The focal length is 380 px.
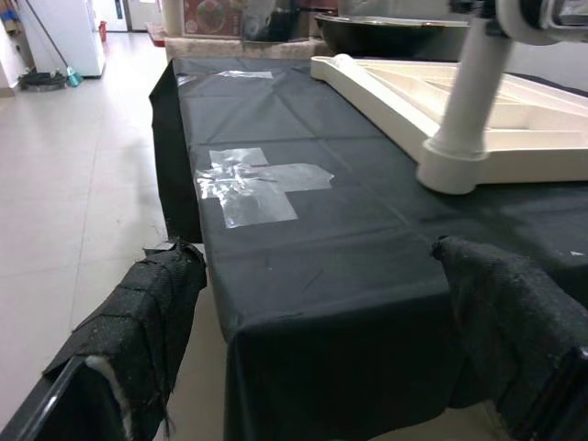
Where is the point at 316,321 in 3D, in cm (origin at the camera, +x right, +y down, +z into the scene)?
(1.0, 5.7, 20.1)

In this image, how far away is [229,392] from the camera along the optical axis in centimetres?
20.0

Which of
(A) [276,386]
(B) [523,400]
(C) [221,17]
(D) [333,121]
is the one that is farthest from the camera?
(C) [221,17]

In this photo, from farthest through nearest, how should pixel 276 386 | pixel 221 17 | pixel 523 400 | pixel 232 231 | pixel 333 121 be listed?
pixel 221 17
pixel 333 121
pixel 232 231
pixel 276 386
pixel 523 400

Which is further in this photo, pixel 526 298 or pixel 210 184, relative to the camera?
pixel 210 184

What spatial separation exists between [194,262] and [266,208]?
0.669 ft

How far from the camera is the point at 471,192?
34.4 cm

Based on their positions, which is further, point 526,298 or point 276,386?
point 276,386

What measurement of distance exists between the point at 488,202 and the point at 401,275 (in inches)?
5.74

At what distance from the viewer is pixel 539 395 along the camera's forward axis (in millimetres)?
63

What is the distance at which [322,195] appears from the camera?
0.324 m

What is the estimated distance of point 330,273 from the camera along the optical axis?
9.24 inches

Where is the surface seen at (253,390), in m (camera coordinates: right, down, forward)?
(-0.024, 0.093, 0.197)

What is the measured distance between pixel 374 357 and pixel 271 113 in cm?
38.2

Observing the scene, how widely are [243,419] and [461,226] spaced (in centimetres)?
20.9

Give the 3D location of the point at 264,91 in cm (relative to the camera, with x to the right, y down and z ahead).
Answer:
(-5.4, -20.4, 60.9)

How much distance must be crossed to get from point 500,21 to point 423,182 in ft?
0.463

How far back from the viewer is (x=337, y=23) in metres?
1.011

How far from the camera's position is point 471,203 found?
12.83 inches

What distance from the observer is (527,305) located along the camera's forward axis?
0.222 ft

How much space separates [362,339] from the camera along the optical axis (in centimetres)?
20.8

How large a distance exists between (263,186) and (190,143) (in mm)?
131
